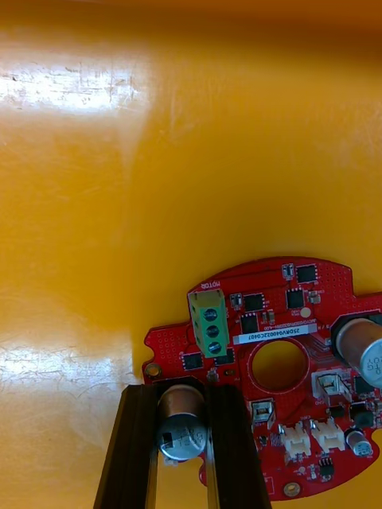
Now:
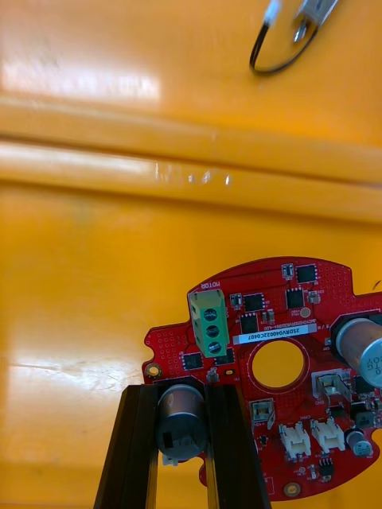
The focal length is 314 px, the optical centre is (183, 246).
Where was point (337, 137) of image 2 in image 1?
out of view
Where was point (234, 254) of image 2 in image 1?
[215, 149]
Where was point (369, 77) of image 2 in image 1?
out of view
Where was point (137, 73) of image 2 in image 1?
out of view
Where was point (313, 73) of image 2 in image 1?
out of view
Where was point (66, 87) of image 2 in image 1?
out of view
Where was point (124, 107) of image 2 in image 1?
out of view
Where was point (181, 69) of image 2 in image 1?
out of view
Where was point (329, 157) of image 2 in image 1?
out of view
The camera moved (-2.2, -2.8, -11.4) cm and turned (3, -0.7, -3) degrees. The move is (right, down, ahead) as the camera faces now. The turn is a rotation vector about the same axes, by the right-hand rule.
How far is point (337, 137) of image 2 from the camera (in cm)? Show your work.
Same point in image 1: out of view, so can't triangulate
Estimated depth ≈ 19.1 cm
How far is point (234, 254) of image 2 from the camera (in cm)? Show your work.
Same point in image 1: (215, 149)
Lens distortion: small
Corrected for the turn = (215, 149) rotated by (-3, 0.7, 3) degrees = (223, 168)
Parallax in y = 168 - 254 = -86 px
Pixels from centre = 168 - 246 = -78 px
Depth = (focal length · move down - pixels from centre · move ahead) / parallax = (314 · (-2.8) - (-78) · (-11.4)) / (-86) = (-879.2 - 889.2) / (-86) = -1768.4 / (-86) = 20.6 cm
